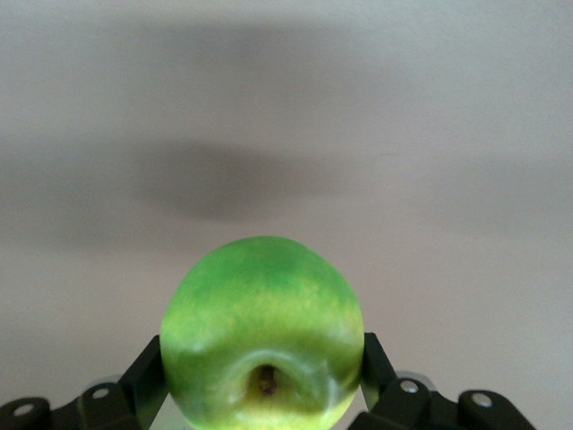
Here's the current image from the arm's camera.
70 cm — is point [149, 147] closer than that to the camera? Yes
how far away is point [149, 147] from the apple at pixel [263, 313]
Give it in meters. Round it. 0.27 m
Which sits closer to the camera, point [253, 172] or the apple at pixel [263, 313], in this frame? The apple at pixel [263, 313]
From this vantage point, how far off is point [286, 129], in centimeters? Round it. 31 cm
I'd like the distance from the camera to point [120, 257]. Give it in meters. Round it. 0.40 m
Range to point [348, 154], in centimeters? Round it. 32 cm
